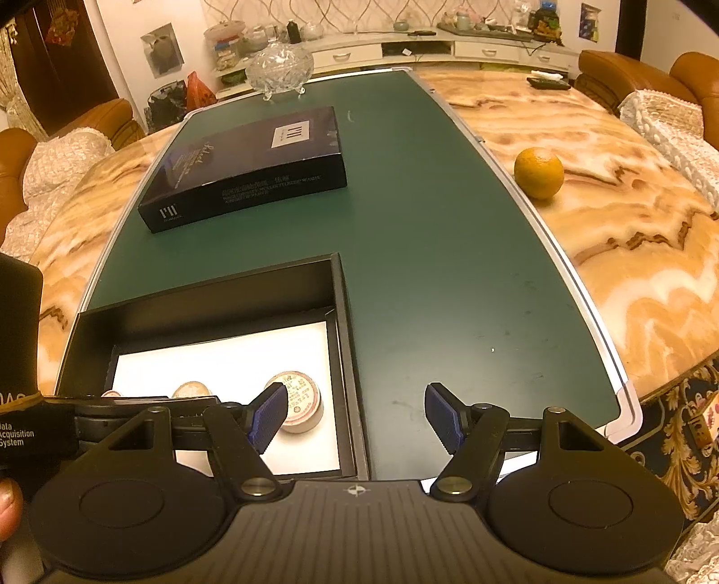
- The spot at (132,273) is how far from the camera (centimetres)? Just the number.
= 34.9
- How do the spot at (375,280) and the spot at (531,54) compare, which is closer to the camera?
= spot at (375,280)
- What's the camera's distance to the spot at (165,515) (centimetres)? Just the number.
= 4.2
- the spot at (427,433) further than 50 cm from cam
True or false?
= false
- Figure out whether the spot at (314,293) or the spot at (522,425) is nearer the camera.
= spot at (522,425)
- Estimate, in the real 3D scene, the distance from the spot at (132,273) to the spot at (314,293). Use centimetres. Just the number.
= 26.1
